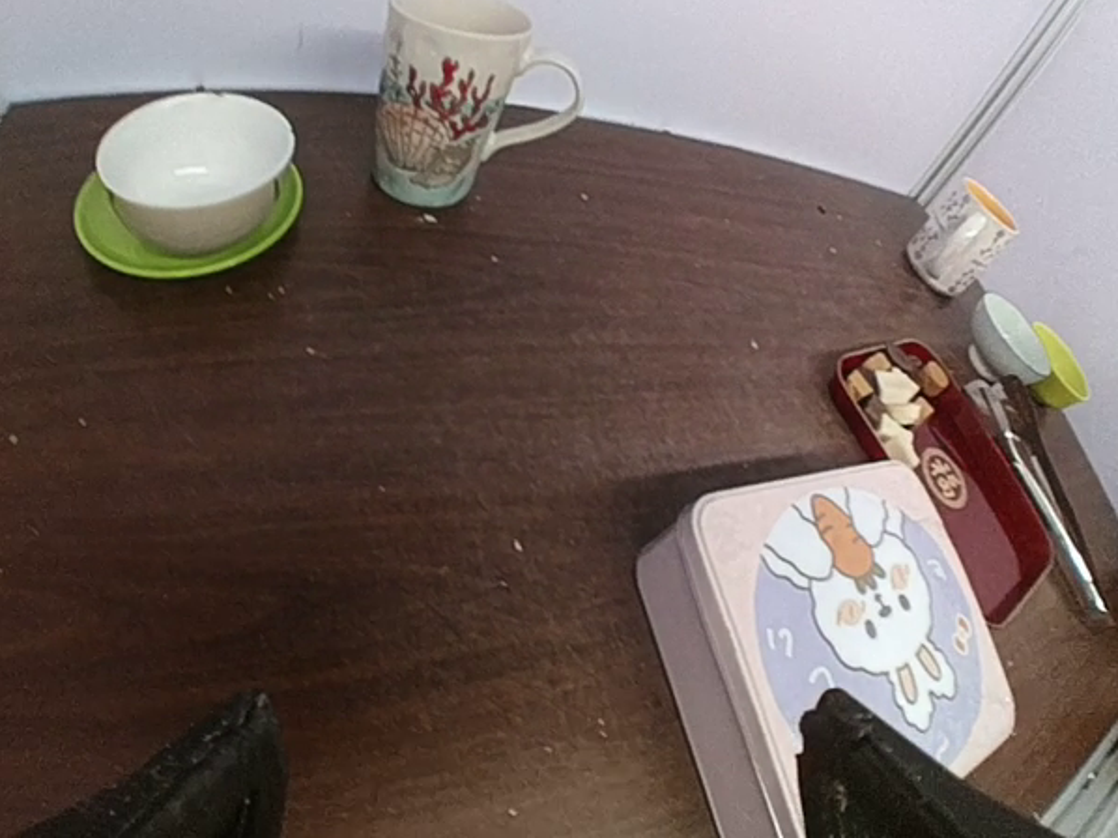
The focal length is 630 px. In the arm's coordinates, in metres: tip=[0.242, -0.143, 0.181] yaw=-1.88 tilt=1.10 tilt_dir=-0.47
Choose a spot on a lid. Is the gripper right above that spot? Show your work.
Lid: at (829, 580)
Spot straight below the gripper: (415, 780)
Gap right in the picture ≈ 0.178 m
Gap up in the picture ≈ 0.085 m
Picture right, in the arm's axes = (cos(yaw), sin(yaw)) = (cos(-1.88), sin(-1.88)) = (-0.304, -0.953)
Picture up, in the arm's axes = (-sin(yaw), cos(yaw)) = (0.953, -0.304)
Move = gap right · picture right + gap up · picture up = 0.178 · (-0.304, -0.953) + 0.085 · (0.953, -0.304) = (0.027, -0.195) m
New position = tip + move = (0.242, -0.143) + (0.027, -0.195) = (0.269, -0.338) m
Distance to move = √(0.027² + (-0.195)²) = 0.197 m
Lined up (within 0.02 m)? 0.197 ≥ 0.02, so no
